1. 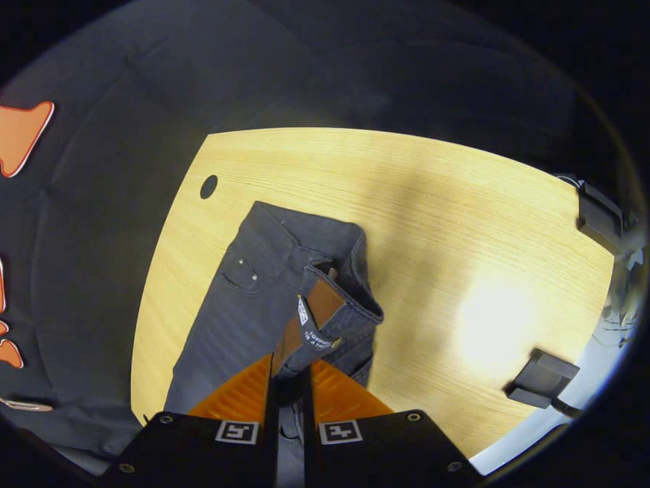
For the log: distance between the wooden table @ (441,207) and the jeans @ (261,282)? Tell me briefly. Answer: Looks like 8.5 inches.
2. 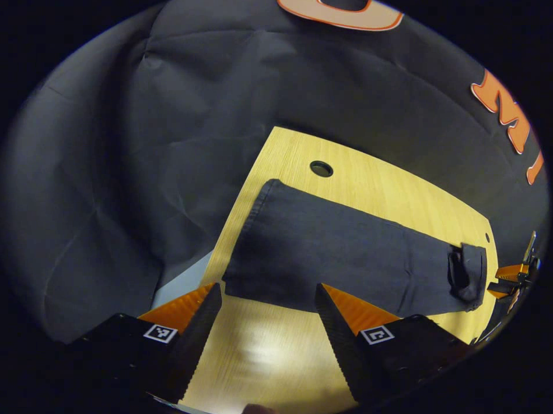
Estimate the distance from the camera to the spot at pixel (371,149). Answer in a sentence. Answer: The depth is 18.5 inches.
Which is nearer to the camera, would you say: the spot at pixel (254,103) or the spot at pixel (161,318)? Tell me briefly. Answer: Should be the spot at pixel (161,318).
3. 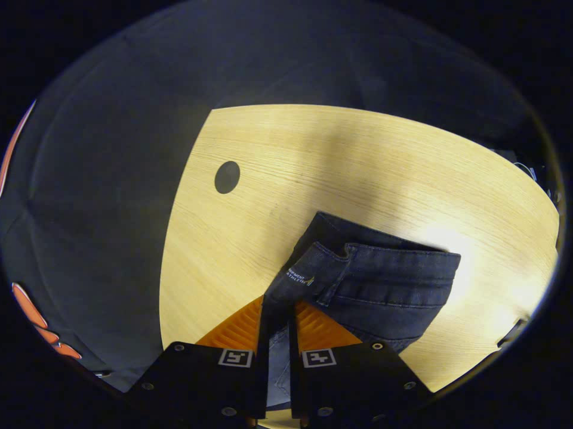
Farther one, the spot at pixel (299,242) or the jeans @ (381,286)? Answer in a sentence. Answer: I think the spot at pixel (299,242).
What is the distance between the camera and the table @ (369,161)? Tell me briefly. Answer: Maybe 7.0 inches.
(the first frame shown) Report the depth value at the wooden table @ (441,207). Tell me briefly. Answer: About 8.0 inches.
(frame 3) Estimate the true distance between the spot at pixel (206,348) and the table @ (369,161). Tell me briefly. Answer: Just about 8.4 inches.
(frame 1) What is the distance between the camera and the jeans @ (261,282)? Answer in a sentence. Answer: The jeans @ (261,282) sit about 10.7 inches away.
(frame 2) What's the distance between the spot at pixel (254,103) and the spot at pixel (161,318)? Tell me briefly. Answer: Close to 21.8 inches.
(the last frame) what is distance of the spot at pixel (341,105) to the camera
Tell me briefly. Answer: Approximately 18.0 inches.
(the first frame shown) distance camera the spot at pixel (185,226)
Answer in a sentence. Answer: It's roughly 16.5 inches from the lens.
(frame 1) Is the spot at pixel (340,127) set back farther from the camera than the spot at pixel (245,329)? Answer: Yes.
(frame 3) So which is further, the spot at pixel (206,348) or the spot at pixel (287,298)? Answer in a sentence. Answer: The farther one is the spot at pixel (287,298).
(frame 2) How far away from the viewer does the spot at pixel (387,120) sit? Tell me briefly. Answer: Depth: 14.5 inches.
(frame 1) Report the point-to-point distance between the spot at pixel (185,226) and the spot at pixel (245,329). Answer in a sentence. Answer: The distance is about 11.5 inches.
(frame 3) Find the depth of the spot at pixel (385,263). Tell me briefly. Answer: 5.7 inches, roughly.
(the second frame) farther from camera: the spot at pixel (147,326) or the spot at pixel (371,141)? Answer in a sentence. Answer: The spot at pixel (371,141) is the more distant one.
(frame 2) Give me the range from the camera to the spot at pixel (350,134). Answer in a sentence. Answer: I'd estimate 17.9 inches.
